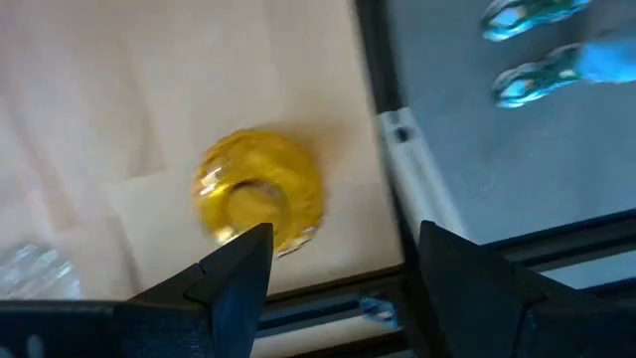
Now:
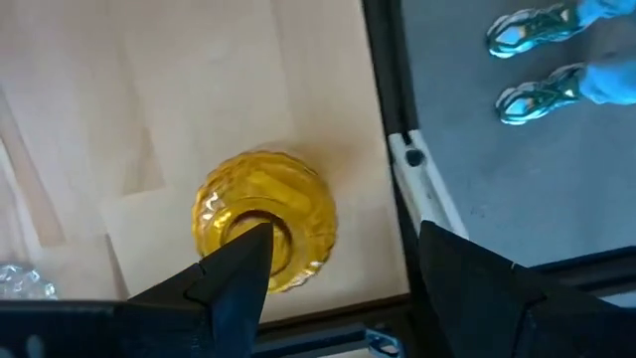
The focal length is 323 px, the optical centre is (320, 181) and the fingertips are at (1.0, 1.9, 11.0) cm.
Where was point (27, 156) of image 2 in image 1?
[38, 145]
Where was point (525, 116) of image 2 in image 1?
[523, 98]
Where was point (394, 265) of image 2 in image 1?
[387, 238]
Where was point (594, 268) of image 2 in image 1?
[594, 230]
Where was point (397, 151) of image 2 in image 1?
[386, 129]
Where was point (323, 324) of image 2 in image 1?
[320, 295]
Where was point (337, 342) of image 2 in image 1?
[333, 311]
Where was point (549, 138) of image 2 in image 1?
[548, 119]
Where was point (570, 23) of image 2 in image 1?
[568, 2]
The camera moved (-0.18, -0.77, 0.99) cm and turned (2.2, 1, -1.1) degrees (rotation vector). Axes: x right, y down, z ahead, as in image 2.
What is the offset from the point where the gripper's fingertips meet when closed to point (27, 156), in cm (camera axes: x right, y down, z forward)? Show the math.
Match in image 1: (38, 145)
Lens distortion: small
Without the rotation = (38, 145) rotated by (-2.2, -1, 1.1) degrees = (30, 152)
Shift in y = 152 - 156 = -4 px, too small to triangulate
Depth by eye ≈ 19.3 cm
Right of the camera ≈ -17.7 cm
Down from the camera ≈ -1.5 cm
Offset = (right, down, depth) - fingertips = (-17.7, -1.5, 19.3) - (1.0, 1.9, 11.0) = (-18.7, -3.4, 8.3) cm
Between the fingers? no
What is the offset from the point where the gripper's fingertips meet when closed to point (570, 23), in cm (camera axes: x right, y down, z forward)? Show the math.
Match in image 1: (568, 2)
Lens distortion: small, but the parallax is too slight for a reliable depth
Depth by eye ≈ 18.6 cm
Right of the camera ≈ 14.7 cm
Down from the camera ≈ -9.3 cm
Offset = (right, down, depth) - fingertips = (14.7, -9.3, 18.6) - (1.0, 1.9, 11.0) = (13.7, -11.2, 7.6) cm
Between the fingers? no
